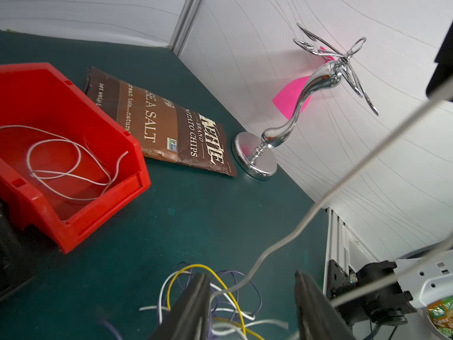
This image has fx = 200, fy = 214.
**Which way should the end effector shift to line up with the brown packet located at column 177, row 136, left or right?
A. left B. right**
A

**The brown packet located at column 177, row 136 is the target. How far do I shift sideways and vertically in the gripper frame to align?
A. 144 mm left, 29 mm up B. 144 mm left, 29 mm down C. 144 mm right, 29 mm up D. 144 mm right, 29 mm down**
B

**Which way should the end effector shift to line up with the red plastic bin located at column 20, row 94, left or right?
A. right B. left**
B

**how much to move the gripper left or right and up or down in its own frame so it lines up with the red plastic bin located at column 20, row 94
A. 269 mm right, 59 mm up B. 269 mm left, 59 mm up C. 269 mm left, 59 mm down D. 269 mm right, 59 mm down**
B

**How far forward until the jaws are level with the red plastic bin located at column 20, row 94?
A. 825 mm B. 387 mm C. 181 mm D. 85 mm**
C

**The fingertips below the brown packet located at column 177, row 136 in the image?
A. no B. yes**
B

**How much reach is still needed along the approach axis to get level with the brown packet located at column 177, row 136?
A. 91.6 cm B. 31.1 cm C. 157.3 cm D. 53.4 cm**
B

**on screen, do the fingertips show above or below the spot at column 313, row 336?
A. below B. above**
B

